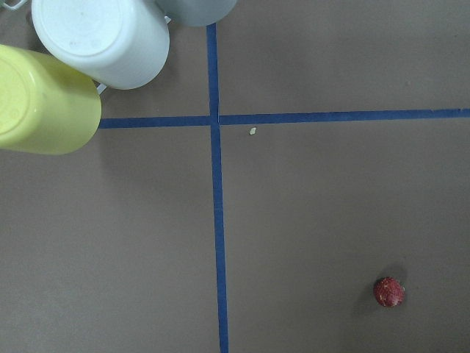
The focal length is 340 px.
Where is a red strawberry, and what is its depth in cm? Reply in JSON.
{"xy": [389, 292], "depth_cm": 35.6}
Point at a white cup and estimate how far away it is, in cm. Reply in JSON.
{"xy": [114, 40], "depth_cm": 19.0}
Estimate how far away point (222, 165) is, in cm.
35.6
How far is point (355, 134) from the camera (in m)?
0.36
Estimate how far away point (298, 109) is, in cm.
35.5
